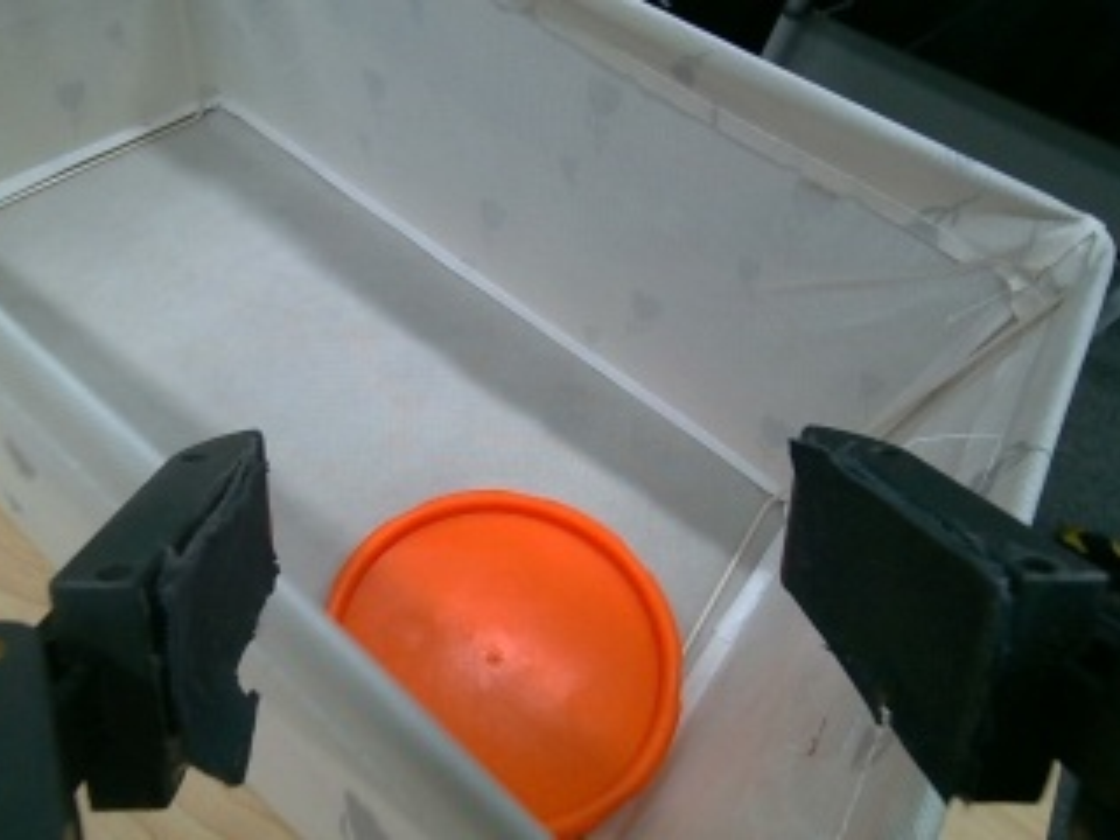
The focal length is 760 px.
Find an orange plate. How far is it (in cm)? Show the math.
Position in the image: (498, 600)
Edges: (409, 511), (659, 761)
Span in pixels = sqrt((659 - 409)^2 + (761 - 511)^2) = 354 px
Physical span ≈ 14.4 cm
Depth = focal length * physical span / span in pixels = 760 * 14.4 / 354 = 30.9 cm
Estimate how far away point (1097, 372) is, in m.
1.580
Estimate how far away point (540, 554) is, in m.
0.346
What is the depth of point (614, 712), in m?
0.311
